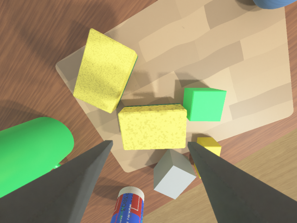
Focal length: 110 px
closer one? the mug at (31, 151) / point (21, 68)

the mug at (31, 151)

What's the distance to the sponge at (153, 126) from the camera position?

roughly 6.1 inches

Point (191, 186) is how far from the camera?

roughly 9.4 inches

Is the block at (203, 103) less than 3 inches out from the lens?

no

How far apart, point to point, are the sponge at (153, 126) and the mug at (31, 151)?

roughly 6.5 inches

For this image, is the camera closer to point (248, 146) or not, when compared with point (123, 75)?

no

